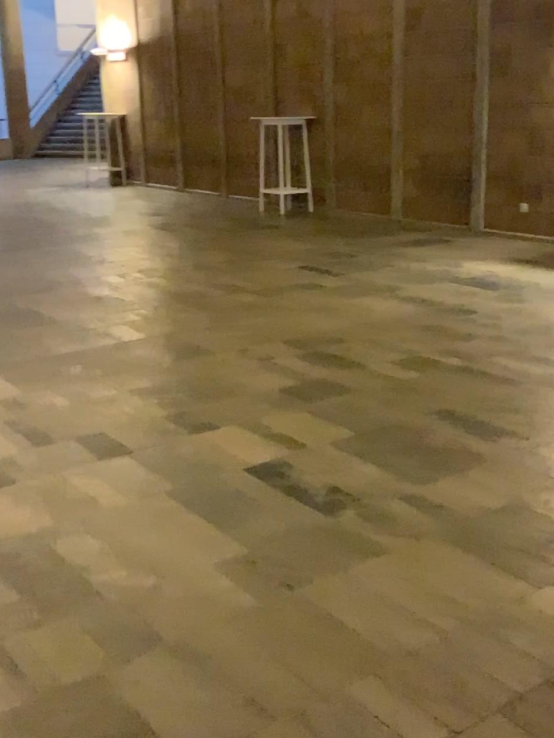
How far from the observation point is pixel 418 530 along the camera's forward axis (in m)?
3.28

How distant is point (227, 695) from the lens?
2428 mm

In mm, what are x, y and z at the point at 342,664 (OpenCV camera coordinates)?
(176, 788, 2544)

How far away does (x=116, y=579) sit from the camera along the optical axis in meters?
2.99

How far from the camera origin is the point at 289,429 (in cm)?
421

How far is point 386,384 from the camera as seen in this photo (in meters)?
4.76

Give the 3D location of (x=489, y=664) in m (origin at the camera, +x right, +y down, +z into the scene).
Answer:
(0.56, 0.78, 2.52)

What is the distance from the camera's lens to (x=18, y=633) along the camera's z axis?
2.72 m

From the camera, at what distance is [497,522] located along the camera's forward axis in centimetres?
332

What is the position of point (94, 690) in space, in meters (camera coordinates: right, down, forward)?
(-0.46, 0.82, 2.45)

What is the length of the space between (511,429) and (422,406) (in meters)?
0.46

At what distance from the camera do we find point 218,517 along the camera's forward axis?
11.2ft

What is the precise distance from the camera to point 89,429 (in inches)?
168
